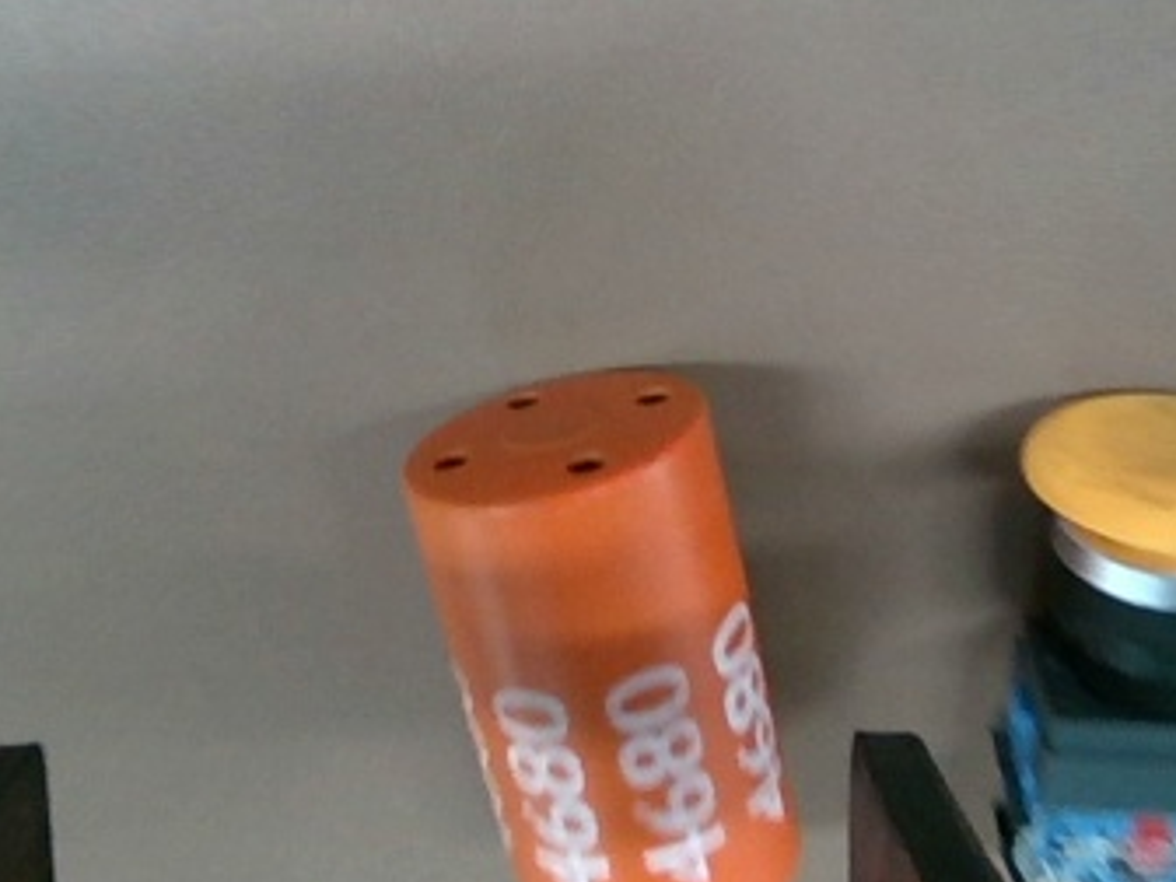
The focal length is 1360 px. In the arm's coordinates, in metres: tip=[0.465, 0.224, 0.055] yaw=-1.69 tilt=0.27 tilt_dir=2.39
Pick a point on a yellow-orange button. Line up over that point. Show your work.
Yellow-orange button: at (1163, 663)
Spot straight below the gripper: (493, 662)
Error right in the image ~ 0.091 m
Error up in the image ~ -0.003 m
Image right, in the arm's axes = (cos(yaw), sin(yaw)) = (cos(-1.69), sin(-1.69)) = (-0.119, -0.993)
Image up, in the arm's axes = (-sin(yaw), cos(yaw)) = (0.993, -0.119)
Move = error right * image right + error up * image up = 0.091 * (-0.119, -0.993) + (-0.003) * (0.993, -0.119) = (-0.014, -0.090) m
Goal = tip + move = (0.465, 0.224) + (-0.014, -0.090) = (0.451, 0.134) m
Distance to move = sqrt((-0.014)**2 + (-0.090)**2) = 0.091 m
Lined up to begin with (within 0.02 m)? 0.091 >= 0.02, so no
